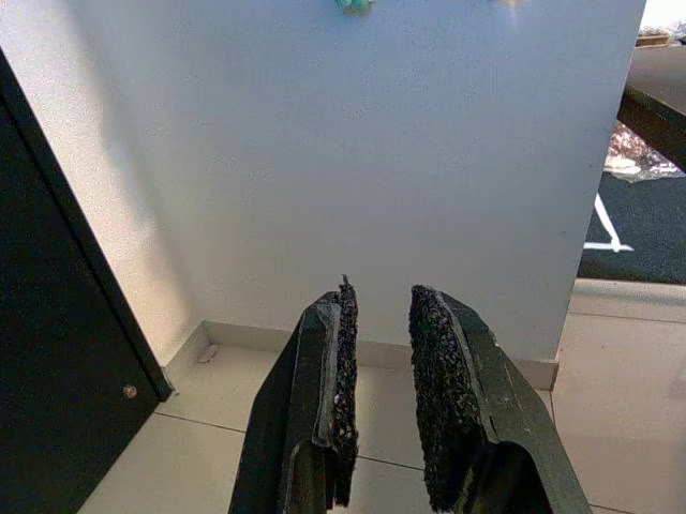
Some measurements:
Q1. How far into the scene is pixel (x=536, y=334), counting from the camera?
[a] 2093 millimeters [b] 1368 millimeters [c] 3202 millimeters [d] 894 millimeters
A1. d

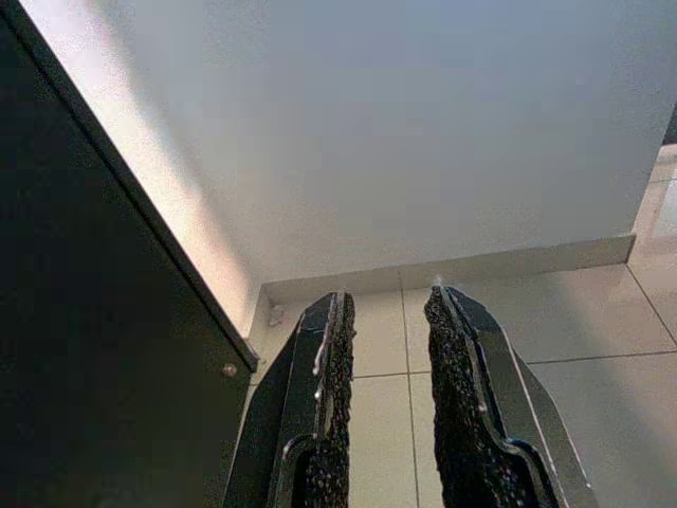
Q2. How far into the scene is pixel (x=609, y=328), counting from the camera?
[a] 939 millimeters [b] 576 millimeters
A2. a

